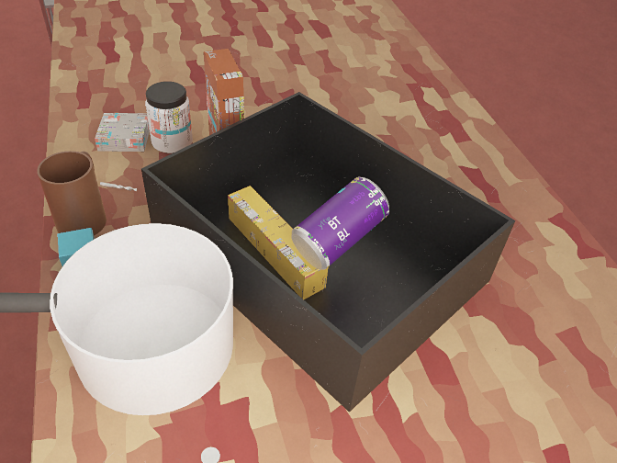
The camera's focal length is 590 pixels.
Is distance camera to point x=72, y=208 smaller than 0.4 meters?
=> no
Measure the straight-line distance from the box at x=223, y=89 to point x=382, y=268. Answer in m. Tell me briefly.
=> The distance is about 0.358 meters.
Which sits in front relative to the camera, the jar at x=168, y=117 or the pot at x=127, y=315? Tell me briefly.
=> The pot is closer.
